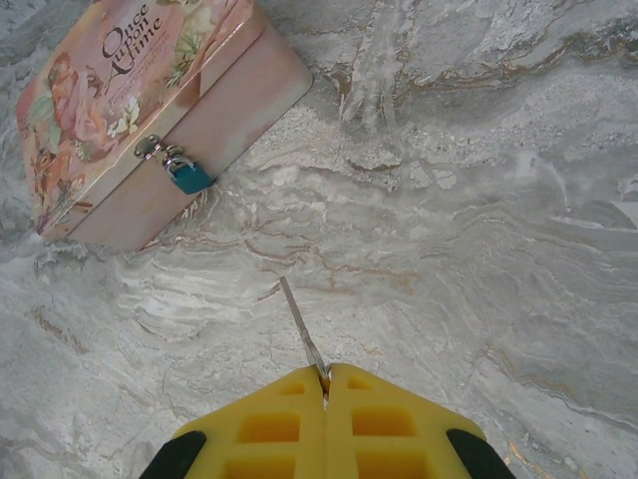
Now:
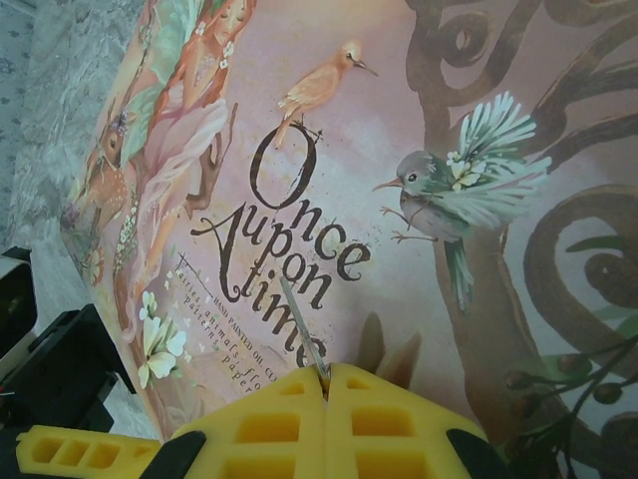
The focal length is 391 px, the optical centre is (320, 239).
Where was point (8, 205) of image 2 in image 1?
out of view
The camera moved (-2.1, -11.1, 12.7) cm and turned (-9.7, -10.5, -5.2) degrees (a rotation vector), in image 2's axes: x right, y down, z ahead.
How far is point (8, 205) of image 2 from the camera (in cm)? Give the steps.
Match in image 1: out of view, so can't triangulate
Depth ≈ 60.6 cm
